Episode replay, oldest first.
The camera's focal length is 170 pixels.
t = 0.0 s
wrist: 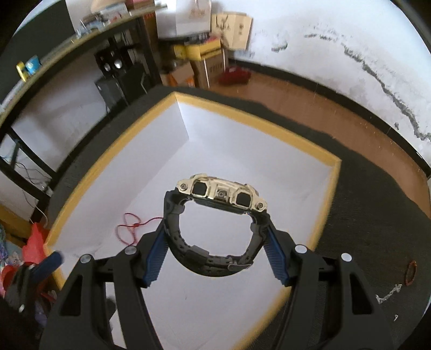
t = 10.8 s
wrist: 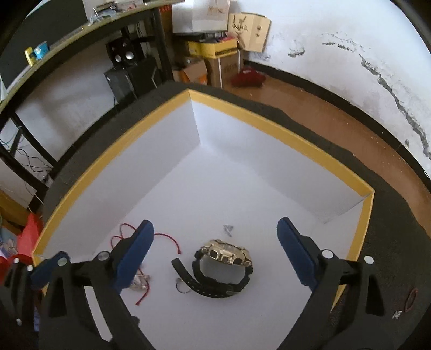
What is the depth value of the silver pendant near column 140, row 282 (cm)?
approximately 16.6 cm
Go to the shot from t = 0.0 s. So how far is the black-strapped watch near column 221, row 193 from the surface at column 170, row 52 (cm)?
approximately 138.0 cm
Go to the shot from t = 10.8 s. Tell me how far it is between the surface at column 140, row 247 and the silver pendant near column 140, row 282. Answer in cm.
approximately 13.2 cm
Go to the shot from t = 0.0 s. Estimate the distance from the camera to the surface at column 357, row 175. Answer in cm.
approximately 23.9 cm
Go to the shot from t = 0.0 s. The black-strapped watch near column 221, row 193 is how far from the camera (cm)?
approximately 9.1 cm
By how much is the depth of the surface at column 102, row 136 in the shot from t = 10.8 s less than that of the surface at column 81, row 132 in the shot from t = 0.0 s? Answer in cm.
59.5 cm
